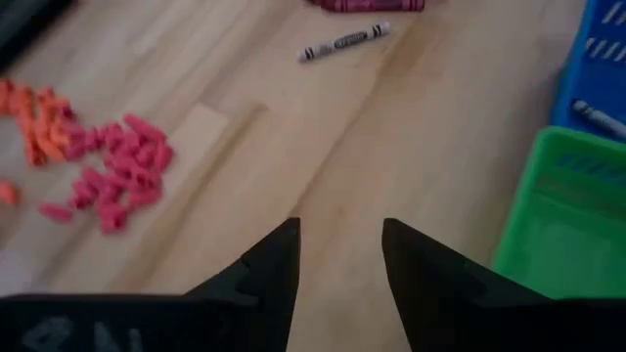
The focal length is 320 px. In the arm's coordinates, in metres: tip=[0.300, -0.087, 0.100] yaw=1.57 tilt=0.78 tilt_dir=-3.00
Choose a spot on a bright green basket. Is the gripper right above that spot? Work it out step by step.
Bright green basket: pixel (561, 250)
Going straight down, the gripper lands at: (354, 275)
Gap right in the picture ≈ 0.126 m
Gap up in the picture ≈ 0.011 m
Picture right, in the arm's axes = (cos(yaw), sin(yaw)) = (cos(1.57), sin(1.57)) = (0.001, 1.000)
Picture up, in the arm's axes = (-sin(yaw), cos(yaw)) = (-1.000, 0.001)
Move = gap right · picture right + gap up · picture up = 0.126 · (0.001, 1.000) + 0.011 · (-1.000, 0.001) = (-0.011, 0.126) m
New position = tip + move = (0.300, -0.087) + (-0.011, 0.126) = (0.289, 0.039) m
Length of the move = √((-0.011)² + 0.126²) = 0.126 m
Lined up (within 0.02 m)? 0.126 ≥ 0.02, so no
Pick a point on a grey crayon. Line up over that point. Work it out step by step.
Grey crayon: pixel (377, 30)
Going straight down, the gripper lands at: (354, 275)
Gap right in the picture ≈ 0.030 m
Gap up in the picture ≈ 0.204 m
Picture right, in the arm's axes = (cos(yaw), sin(yaw)) = (cos(1.57), sin(1.57)) = (0.001, 1.000)
Picture up, in the arm's axes = (-sin(yaw), cos(yaw)) = (-1.000, 0.001)
Move = gap right · picture right + gap up · picture up = 0.030 · (0.001, 1.000) + 0.204 · (-1.000, 0.001) = (-0.204, 0.030) m
New position = tip + move = (0.300, -0.087) + (-0.204, 0.030) = (0.096, -0.057) m
Length of the move = √((-0.204)² + 0.030²) = 0.206 m
Lined up before moving (within 0.02 m)? 0.206 ≥ 0.02, so no
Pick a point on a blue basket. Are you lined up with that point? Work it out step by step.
Blue basket: pixel (594, 74)
Going straight down, the gripper lands at: (354, 275)
Gap right in the picture ≈ 0.176 m
Gap up in the picture ≈ 0.131 m
Picture right, in the arm's axes = (cos(yaw), sin(yaw)) = (cos(1.57), sin(1.57)) = (0.001, 1.000)
Picture up, in the arm's axes = (-sin(yaw), cos(yaw)) = (-1.000, 0.001)
Move = gap right · picture right + gap up · picture up = 0.176 · (0.001, 1.000) + 0.131 · (-1.000, 0.001) = (-0.131, 0.176) m
New position = tip + move = (0.300, -0.087) + (-0.131, 0.176) = (0.169, 0.089) m
Length of the move = √((-0.131)² + 0.176²) = 0.219 m
Lined up (within 0.02 m)? 0.219 ≥ 0.02, so no
